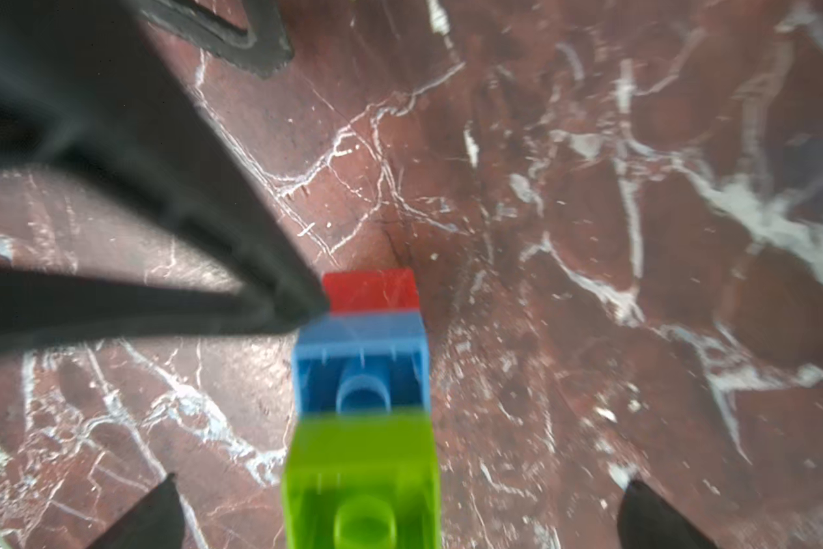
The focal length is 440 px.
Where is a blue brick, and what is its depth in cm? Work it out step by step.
Location: (362, 355)
Edge pixels: (292, 364), (428, 360)
Size in the image = √((428 − 292)² + (364 − 360)²) = 136 px
Actual size ≈ 3.2 cm
Depth = focal length × actual size ÷ size in the image = 440 × 3.2 ÷ 136 = 10.4 cm
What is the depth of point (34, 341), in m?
0.065
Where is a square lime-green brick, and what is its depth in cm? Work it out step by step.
Location: (362, 462)
Edge pixels: (284, 513), (438, 508)
Size in the image = √((438 − 284)² + (513 − 508)²) = 154 px
Actual size ≈ 3.2 cm
Depth = focal length × actual size ÷ size in the image = 440 × 3.2 ÷ 154 = 9.1 cm
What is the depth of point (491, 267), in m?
0.203
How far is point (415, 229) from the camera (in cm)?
19.8
